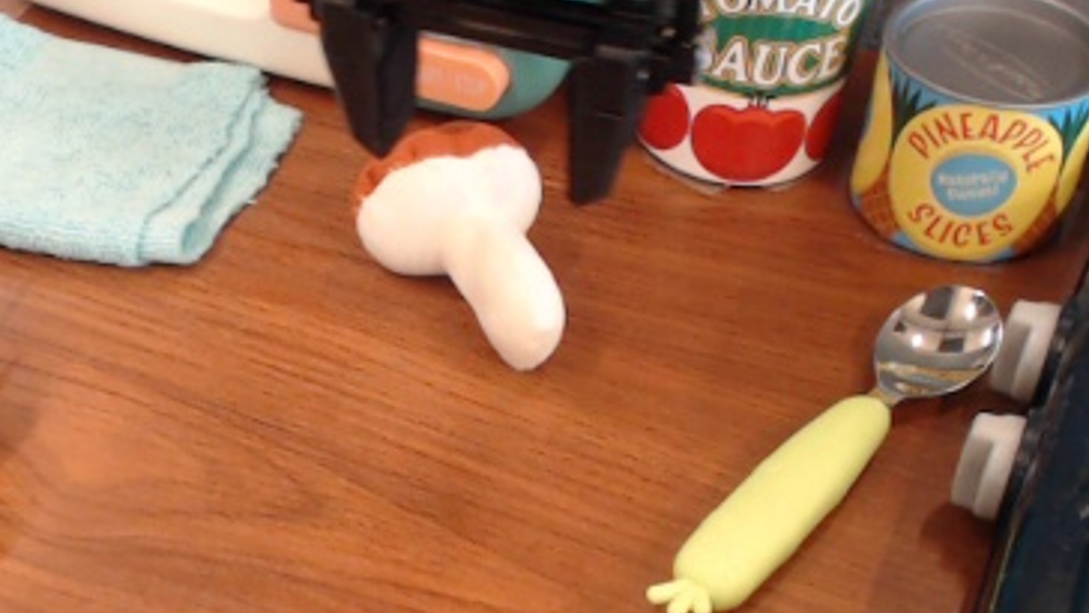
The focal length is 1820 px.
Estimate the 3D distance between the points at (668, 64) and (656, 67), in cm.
0.3
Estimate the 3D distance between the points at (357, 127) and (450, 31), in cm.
3.8
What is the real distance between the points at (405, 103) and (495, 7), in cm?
5.2
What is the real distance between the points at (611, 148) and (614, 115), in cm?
1.1
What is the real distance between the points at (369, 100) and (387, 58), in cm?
1.1
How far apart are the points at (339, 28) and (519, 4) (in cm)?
4.3
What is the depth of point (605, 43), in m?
0.408
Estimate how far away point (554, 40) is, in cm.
42.1
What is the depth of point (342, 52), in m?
0.436
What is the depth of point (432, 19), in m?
0.430
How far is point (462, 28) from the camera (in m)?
0.429
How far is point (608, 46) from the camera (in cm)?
40.8
